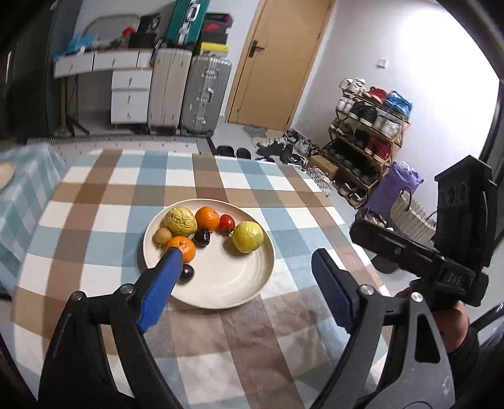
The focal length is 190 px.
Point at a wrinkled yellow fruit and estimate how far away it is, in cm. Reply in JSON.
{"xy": [179, 220], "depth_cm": 27.1}
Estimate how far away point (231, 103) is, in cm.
213.5
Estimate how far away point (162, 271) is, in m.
0.089
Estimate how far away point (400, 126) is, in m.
1.090
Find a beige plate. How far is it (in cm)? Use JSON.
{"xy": [228, 278], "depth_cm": 26.4}
